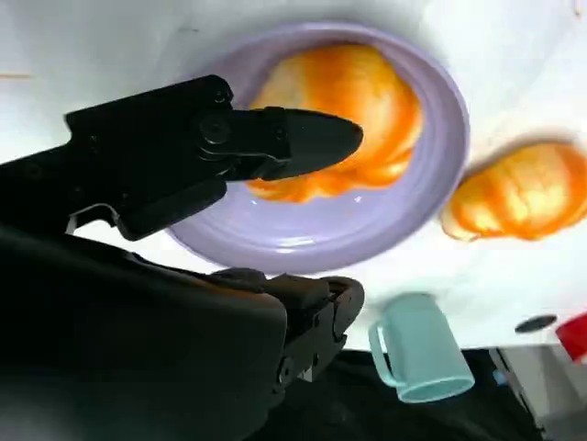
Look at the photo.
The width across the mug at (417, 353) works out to 4 inches.
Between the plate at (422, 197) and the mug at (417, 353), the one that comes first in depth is the plate.
